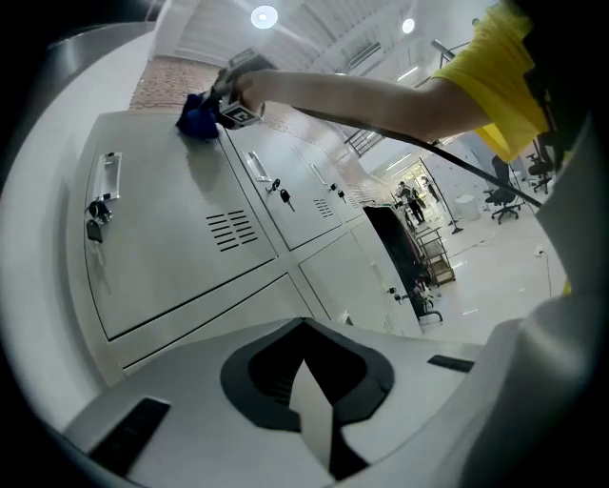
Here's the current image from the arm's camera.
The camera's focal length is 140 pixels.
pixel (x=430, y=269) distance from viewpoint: 1.78 m
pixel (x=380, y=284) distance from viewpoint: 0.47 m
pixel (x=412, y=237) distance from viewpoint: 1.38 m
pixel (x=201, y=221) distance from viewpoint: 0.18 m
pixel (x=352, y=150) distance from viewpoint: 4.27 m
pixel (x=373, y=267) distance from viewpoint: 0.49 m
